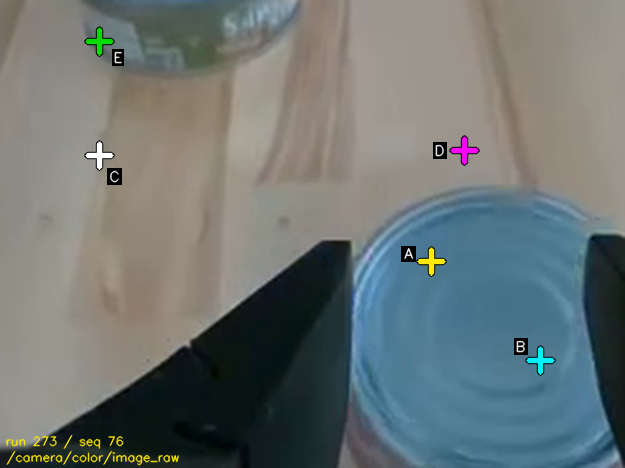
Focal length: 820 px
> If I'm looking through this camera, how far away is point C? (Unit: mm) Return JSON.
{"estimate_mm": 287}
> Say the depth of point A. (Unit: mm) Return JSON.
{"estimate_mm": 215}
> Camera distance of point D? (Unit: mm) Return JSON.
{"estimate_mm": 275}
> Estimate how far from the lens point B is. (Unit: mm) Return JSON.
{"estimate_mm": 198}
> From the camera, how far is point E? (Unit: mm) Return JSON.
{"estimate_mm": 310}
